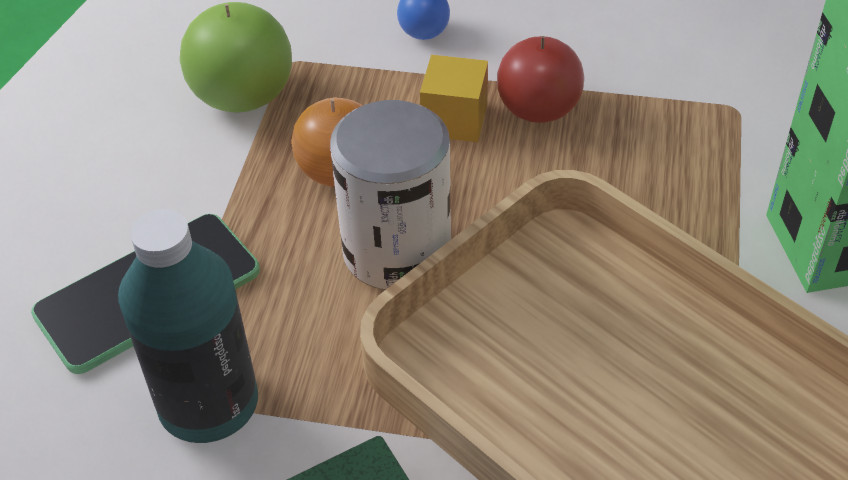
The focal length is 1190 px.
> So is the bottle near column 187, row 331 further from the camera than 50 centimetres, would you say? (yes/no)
Yes
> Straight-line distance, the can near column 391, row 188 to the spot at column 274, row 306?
13.1 centimetres
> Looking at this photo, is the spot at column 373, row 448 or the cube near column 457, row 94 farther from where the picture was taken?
The cube near column 457, row 94
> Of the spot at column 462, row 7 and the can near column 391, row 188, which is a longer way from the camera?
The spot at column 462, row 7
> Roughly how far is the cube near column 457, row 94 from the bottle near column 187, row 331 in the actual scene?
30.8 centimetres
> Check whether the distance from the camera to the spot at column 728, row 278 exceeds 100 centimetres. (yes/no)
No
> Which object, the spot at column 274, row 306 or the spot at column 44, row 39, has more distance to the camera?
The spot at column 44, row 39
